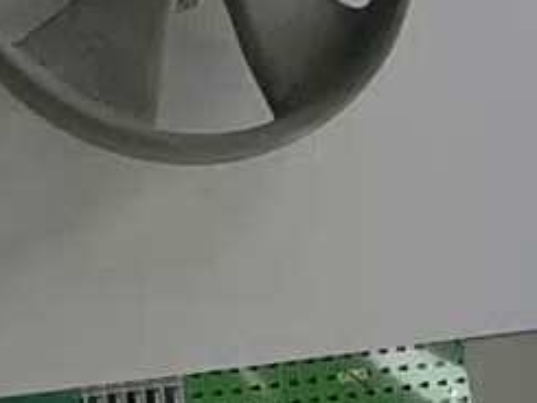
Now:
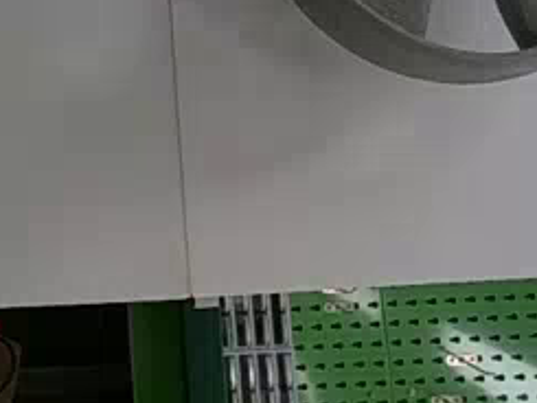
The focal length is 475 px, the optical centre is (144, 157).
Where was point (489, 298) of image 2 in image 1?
hidden
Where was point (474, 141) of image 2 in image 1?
[253, 212]
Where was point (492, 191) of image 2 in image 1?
[272, 267]
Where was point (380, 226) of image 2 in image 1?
[150, 313]
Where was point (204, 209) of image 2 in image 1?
out of view
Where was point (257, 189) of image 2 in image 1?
[11, 275]
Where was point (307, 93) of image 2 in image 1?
[70, 162]
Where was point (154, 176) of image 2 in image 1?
out of view
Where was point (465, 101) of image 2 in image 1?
[244, 168]
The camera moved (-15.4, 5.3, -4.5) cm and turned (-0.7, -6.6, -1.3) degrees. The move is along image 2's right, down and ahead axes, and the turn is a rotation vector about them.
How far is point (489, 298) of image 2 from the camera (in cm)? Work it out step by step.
Match in image 1: hidden, so can't triangulate
Estimated depth ≈ 120.5 cm
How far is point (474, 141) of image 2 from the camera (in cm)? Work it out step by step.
Match in image 1: (253, 212)
Lens distortion: small
Without the rotation = (253, 212) rotated by (0.7, 6.6, 1.3) degrees = (311, 211)
Shift in x = 311 - 474 = -163 px
Pixels from centre = 311 - 144 = 167 px
Depth = (focal length · move right - pixels from centre · move ahead) / shift = (475 · (-15.4) - 167 · (-4.5)) / (-163) = (-7315 - (-751.5)) / (-163) = -6563.5 / (-163) = 40.3 cm
